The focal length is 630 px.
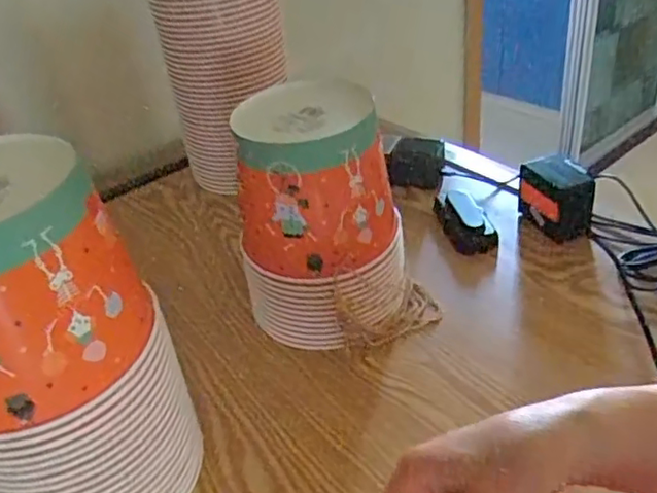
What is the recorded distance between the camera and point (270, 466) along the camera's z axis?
0.53m

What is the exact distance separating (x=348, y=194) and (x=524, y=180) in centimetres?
27.8

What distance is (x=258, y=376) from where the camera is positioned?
61.4cm

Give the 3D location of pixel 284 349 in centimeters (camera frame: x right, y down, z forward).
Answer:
(-4.4, 10.3, 64.3)

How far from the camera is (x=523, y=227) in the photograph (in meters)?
0.74

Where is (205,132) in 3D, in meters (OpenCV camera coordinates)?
(-0.185, -0.172, 0.948)

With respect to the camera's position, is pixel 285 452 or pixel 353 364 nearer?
pixel 285 452

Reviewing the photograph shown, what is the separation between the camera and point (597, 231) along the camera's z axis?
70.3cm

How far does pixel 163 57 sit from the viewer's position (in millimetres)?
894

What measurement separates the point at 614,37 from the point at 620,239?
1590mm

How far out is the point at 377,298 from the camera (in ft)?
2.00

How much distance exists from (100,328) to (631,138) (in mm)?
2648

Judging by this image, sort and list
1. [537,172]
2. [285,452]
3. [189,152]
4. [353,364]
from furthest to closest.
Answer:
1. [189,152]
2. [537,172]
3. [353,364]
4. [285,452]

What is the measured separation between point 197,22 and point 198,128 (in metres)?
0.17

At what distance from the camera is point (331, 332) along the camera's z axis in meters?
0.62

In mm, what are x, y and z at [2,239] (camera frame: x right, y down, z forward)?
(-181, -4, 350)

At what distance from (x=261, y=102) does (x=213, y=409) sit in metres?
0.29

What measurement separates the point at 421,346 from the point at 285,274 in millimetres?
151

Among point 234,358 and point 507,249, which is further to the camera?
point 507,249

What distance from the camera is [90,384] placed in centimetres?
40.0

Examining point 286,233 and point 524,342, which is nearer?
point 286,233

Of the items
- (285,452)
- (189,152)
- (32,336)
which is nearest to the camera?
(32,336)

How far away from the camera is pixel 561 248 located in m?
0.71
